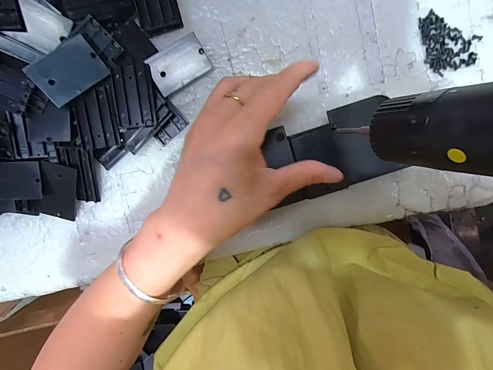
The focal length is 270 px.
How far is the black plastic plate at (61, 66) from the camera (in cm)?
22.8
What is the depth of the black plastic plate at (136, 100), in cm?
24.4
